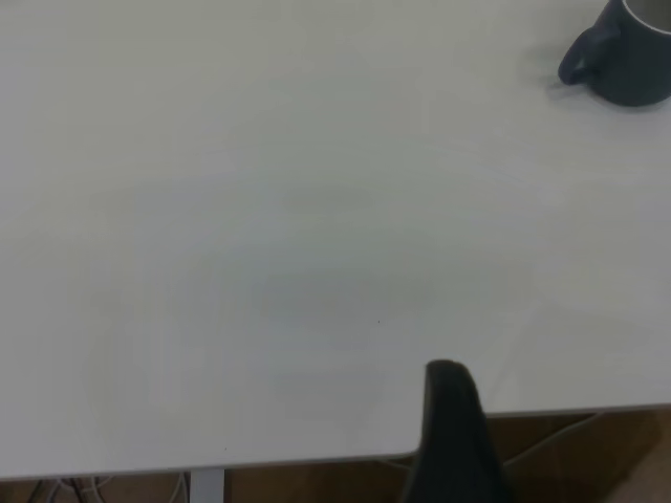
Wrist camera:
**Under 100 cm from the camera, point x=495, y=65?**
Yes

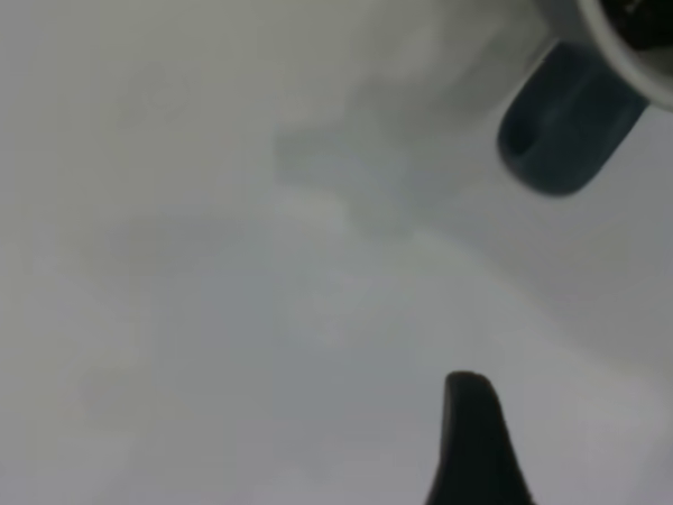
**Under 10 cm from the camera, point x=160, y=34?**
No

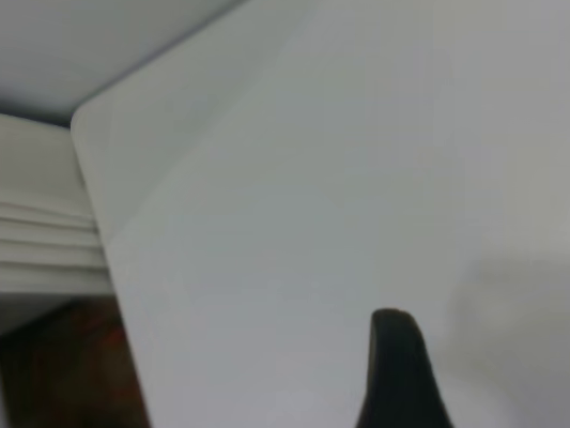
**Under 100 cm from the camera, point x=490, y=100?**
Yes

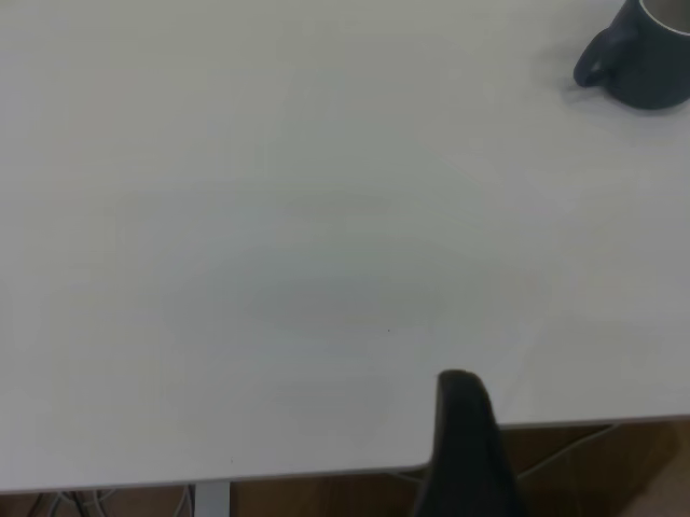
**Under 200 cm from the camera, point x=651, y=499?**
Yes

